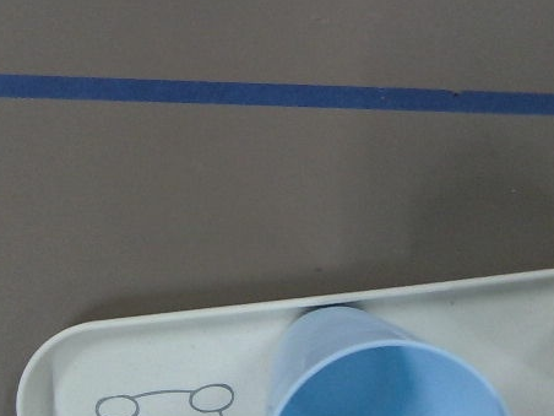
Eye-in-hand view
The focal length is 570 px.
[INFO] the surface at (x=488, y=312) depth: 10.2 in
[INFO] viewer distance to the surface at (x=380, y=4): 9.8 in
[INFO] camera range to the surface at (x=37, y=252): 9.5 in
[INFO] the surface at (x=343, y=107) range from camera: 9.9 in
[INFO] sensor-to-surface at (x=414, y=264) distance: 10.2 in
